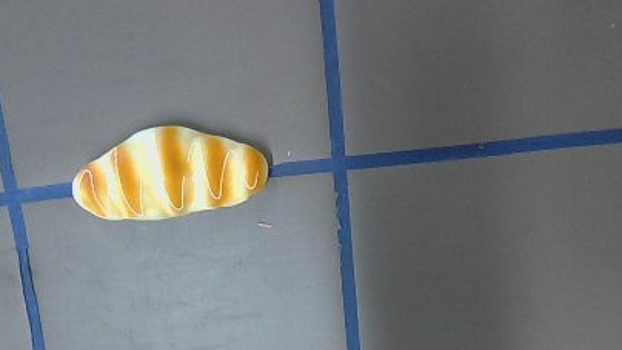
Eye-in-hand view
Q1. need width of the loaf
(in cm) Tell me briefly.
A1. 6.2cm

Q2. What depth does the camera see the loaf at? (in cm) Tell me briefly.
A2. I'd estimate 49.6cm.

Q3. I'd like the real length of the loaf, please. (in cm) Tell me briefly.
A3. Estimated 13.6cm.

